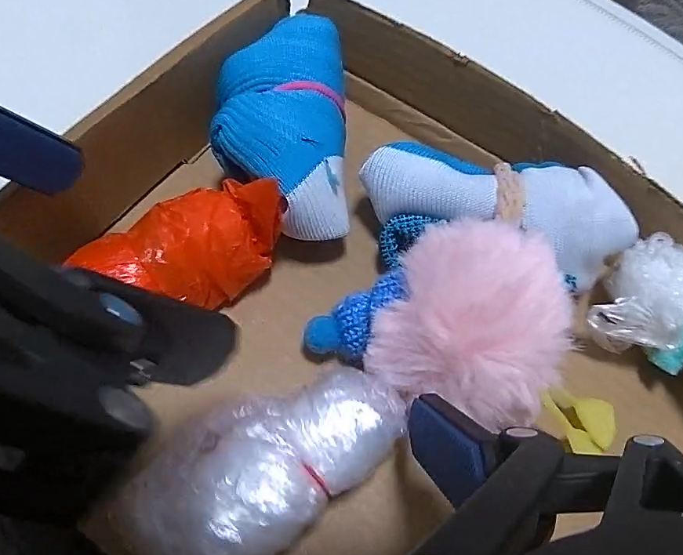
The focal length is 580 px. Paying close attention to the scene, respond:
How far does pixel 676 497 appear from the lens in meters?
0.078

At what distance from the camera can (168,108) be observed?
8.17 inches

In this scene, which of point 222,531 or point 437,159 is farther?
point 437,159

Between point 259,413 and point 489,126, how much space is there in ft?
0.479

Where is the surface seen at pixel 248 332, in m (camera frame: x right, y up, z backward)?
(-0.032, -0.019, -0.201)

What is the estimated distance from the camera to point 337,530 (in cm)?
17.3

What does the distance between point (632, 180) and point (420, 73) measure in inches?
3.74

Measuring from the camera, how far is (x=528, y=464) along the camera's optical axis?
0.282 ft

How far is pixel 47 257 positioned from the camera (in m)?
0.194

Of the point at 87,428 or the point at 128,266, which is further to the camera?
the point at 128,266

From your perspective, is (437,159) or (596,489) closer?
(596,489)

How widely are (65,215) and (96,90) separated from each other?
9.7 cm

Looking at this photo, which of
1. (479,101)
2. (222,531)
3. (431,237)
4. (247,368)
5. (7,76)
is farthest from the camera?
(7,76)

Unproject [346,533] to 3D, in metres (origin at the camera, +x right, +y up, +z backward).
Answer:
(0.004, -0.081, -0.172)

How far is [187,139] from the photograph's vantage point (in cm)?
22.8

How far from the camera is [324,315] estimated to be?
0.190 metres

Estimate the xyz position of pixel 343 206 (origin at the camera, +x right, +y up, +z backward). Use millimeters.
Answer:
(1, 24, -201)

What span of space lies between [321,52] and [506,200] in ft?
0.296

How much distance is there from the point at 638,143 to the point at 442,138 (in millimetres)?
115

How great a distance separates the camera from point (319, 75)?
8.09 inches

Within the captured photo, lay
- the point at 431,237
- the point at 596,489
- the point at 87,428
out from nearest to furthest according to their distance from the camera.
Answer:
1. the point at 87,428
2. the point at 596,489
3. the point at 431,237

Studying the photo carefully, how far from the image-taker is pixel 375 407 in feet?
0.519

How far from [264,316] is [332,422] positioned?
0.062 metres
